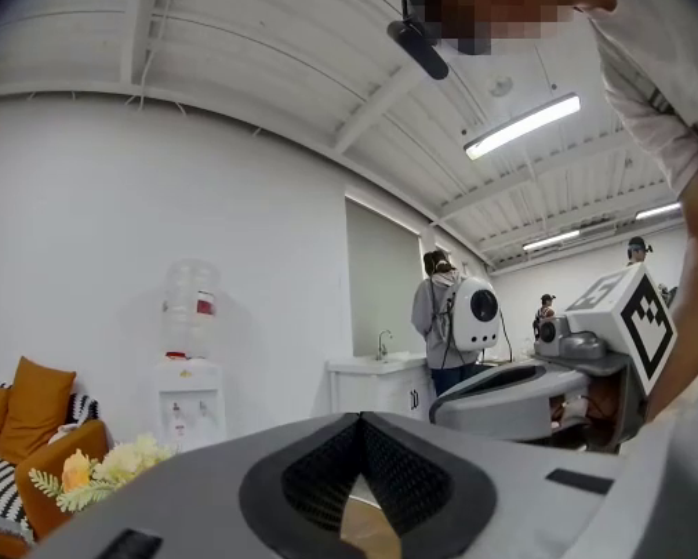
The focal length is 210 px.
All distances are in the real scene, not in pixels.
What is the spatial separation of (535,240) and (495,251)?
0.948m

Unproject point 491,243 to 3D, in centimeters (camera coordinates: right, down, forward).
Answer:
(291.8, -80.9, 378.2)

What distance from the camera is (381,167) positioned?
7.767ft

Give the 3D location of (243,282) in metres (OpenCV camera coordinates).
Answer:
(-0.685, 0.007, 1.283)

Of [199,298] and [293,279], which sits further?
[293,279]

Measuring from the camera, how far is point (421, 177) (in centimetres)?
251.6

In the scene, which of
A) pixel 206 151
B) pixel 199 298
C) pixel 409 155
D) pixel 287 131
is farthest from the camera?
pixel 409 155

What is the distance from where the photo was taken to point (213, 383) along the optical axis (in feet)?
2.457

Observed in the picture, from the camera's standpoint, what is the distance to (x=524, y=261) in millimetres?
3973

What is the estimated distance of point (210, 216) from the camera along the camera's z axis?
1264 mm

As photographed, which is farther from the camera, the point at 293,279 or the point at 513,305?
the point at 513,305

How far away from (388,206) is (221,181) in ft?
6.185

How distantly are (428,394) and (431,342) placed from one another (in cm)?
41.9

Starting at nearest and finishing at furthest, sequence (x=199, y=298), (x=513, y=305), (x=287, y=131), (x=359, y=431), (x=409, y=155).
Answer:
(x=359, y=431) → (x=199, y=298) → (x=287, y=131) → (x=409, y=155) → (x=513, y=305)

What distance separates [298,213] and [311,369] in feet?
4.082

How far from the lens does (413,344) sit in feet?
7.430

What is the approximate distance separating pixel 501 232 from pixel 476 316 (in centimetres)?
363.6

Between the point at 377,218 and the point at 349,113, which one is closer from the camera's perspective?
the point at 349,113

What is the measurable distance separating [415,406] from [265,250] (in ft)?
4.980

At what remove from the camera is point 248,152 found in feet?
5.187

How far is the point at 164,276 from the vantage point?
935 millimetres

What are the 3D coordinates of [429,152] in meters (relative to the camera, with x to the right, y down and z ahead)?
(0.899, -1.478, 2.145)

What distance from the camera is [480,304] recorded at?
1067 millimetres
